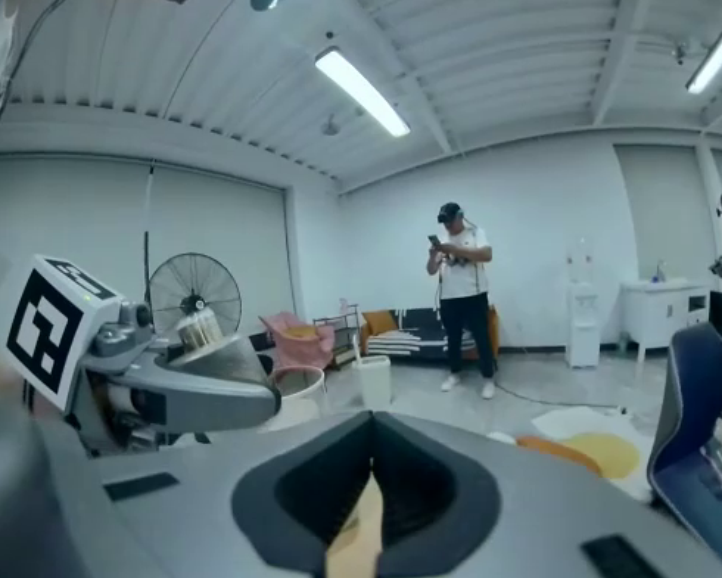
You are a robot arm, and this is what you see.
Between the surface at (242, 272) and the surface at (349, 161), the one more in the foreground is the surface at (242, 272).
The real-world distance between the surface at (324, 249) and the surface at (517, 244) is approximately 8.6 ft.
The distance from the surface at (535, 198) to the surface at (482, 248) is 5.1 ft.
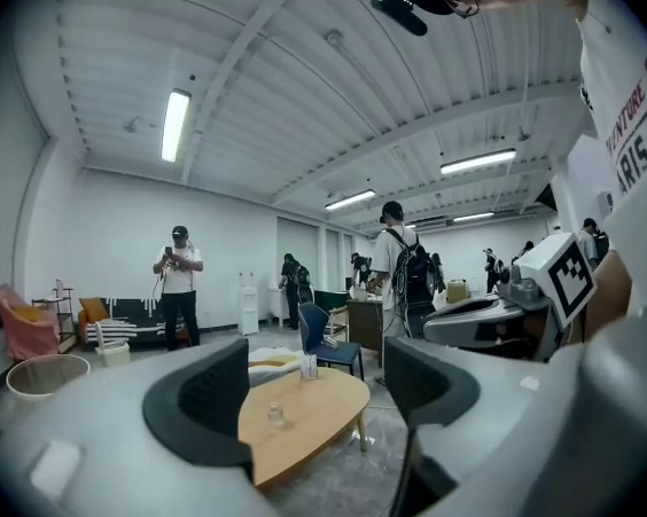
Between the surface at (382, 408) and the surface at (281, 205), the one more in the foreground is the surface at (382, 408).
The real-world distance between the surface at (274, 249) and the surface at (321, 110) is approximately 9.8 ft.
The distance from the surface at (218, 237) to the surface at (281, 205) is 5.3 ft.
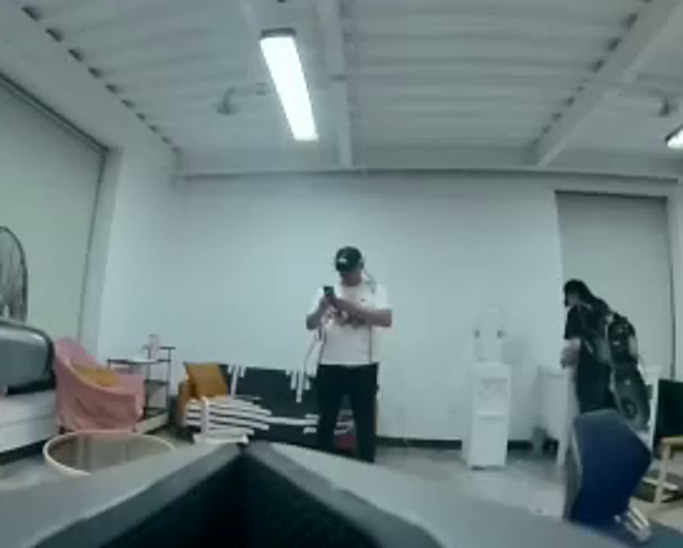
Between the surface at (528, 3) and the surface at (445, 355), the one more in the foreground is the surface at (528, 3).
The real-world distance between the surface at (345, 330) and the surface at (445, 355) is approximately 5.0 ft.
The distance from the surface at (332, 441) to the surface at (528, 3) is 9.8 ft.
